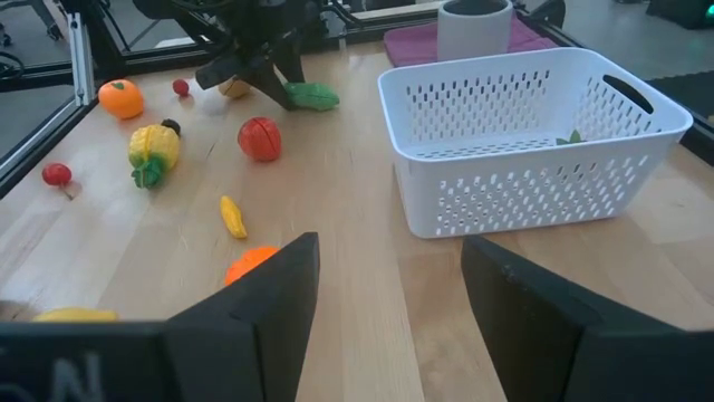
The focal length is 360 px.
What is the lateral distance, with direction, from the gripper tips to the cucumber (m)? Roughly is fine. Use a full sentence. I need to move sideways to line up with the cucumber, and the move is 0.07 metres to the left.
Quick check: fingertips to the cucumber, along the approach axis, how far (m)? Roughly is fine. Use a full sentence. In the pointing direction, the distance still to close between the jaws and the cucumber is 0.39 metres.
